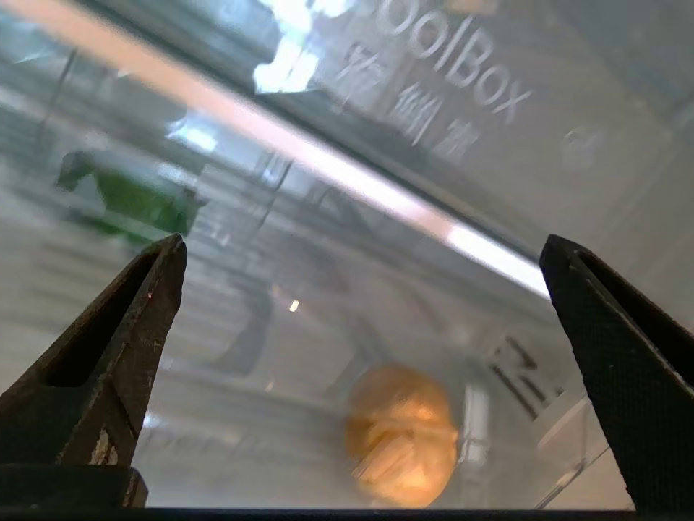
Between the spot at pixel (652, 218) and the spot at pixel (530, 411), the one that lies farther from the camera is the spot at pixel (530, 411).
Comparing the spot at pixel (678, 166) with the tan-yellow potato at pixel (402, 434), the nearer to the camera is the spot at pixel (678, 166).
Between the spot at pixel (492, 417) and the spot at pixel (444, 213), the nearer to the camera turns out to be the spot at pixel (444, 213).
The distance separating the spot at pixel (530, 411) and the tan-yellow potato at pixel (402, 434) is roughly 9 cm.
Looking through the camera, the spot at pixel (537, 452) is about 30 cm away.
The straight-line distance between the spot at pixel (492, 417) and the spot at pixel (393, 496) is 8 cm.
